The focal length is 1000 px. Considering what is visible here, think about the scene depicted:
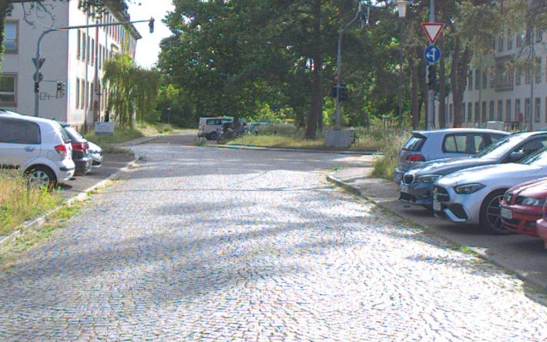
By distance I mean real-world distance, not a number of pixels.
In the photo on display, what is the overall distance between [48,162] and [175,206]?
9.20 ft

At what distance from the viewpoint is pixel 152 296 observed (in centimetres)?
888

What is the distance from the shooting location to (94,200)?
20.4 m

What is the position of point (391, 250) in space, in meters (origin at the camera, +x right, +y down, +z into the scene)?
(1.51, 0.96, 12.98)

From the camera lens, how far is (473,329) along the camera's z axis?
803 cm

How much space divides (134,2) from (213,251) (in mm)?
26350

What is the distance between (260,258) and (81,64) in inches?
2569

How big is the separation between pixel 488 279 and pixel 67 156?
1081 centimetres

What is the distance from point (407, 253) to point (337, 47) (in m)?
48.3

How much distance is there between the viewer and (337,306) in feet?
28.5

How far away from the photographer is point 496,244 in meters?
14.3

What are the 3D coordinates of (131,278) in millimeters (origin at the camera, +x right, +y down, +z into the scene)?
(-1424, 1016, 9943)

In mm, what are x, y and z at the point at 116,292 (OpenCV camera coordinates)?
(-1438, 1065, 9164)

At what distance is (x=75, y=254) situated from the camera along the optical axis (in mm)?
11699

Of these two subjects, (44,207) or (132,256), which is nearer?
(132,256)

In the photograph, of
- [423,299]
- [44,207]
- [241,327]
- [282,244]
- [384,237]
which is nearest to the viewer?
[241,327]

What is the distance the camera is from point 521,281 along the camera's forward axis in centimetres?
1123

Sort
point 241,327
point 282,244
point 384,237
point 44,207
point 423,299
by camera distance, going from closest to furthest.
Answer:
point 241,327, point 423,299, point 282,244, point 384,237, point 44,207

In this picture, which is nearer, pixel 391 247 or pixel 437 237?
pixel 391 247

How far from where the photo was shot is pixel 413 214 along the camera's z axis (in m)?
18.7

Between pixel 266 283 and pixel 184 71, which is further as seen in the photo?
pixel 184 71

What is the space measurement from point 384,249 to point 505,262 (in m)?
1.52

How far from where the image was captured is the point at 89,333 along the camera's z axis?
7308 millimetres
